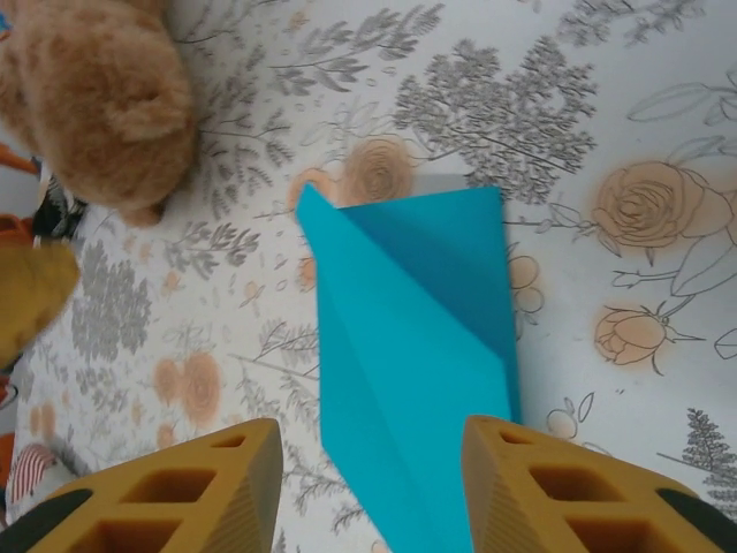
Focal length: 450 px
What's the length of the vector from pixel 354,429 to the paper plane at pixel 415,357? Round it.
roughly 6 cm
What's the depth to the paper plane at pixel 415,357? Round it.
roughly 16 cm
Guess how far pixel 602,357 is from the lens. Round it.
roughly 14 cm
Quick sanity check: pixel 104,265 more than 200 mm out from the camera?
yes
